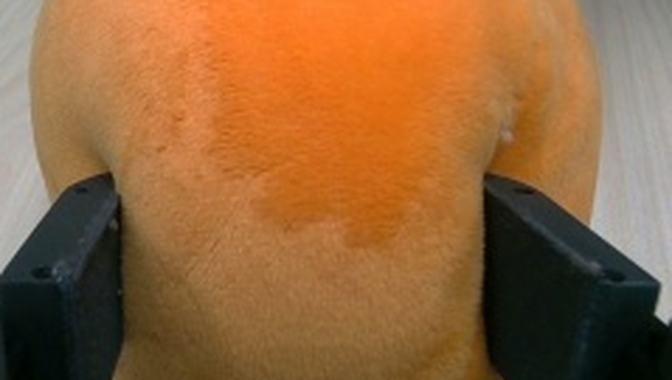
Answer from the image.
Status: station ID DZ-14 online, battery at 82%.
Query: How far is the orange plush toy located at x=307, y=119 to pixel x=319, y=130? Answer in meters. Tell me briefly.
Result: approx 0.002m
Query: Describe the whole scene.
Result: A soft, fuzzy orange object fills most of the view, with a brighter orange patch near the top. Two black gripper jaws press in from the left and right. A pale greyish surface shows in the upper corners.
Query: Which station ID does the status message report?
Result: The station ID reported is DZ-14.
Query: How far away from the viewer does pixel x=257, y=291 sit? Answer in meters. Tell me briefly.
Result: The depth is 0.076m.
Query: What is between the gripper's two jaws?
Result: A fuzzy orange plush object
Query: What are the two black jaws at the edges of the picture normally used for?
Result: They are used to grip and hold objects.
